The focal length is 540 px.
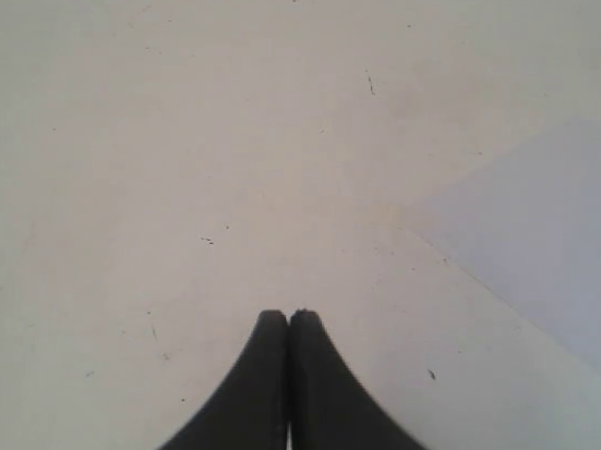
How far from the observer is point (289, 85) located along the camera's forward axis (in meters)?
0.446

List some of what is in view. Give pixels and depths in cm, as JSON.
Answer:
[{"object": "paper", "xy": [544, 241], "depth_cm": 32.7}]

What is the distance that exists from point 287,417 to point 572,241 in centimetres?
28.7

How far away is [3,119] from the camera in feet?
1.281

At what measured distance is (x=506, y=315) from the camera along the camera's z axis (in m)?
0.289

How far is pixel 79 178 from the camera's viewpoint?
349 mm

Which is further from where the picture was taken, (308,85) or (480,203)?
(308,85)

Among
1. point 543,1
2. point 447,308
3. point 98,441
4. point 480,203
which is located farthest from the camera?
point 543,1

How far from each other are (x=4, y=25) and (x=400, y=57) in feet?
1.209

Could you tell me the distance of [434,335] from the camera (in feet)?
0.910

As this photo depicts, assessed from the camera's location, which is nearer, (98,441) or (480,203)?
(98,441)

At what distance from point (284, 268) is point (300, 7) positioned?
35.4cm

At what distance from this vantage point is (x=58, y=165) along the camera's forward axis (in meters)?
0.357

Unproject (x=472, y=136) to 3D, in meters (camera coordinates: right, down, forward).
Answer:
(0.129, -0.067, 0.408)

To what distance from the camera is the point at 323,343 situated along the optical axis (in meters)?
0.098

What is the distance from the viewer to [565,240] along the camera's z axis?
0.330 meters

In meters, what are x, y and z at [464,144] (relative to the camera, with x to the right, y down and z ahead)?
(0.121, -0.060, 0.400)

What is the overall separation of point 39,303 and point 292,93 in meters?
0.254
